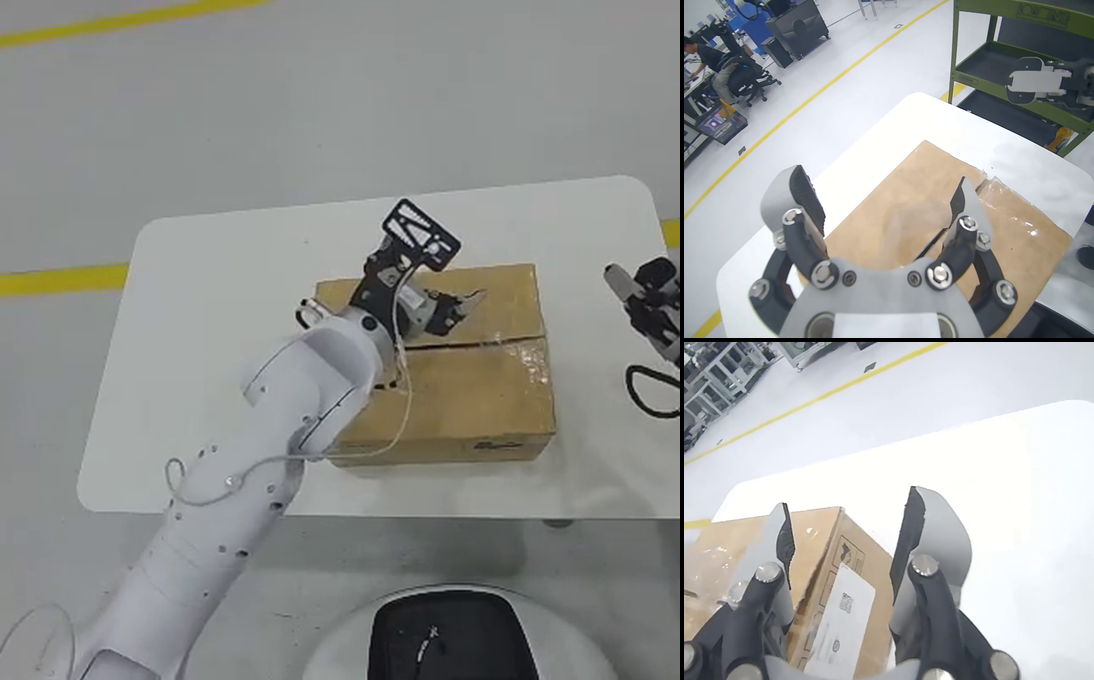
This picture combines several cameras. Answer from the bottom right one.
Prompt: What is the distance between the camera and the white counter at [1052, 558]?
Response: 305 mm

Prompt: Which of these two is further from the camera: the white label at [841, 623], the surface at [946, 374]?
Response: the surface at [946, 374]

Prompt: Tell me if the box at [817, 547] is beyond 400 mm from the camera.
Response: no

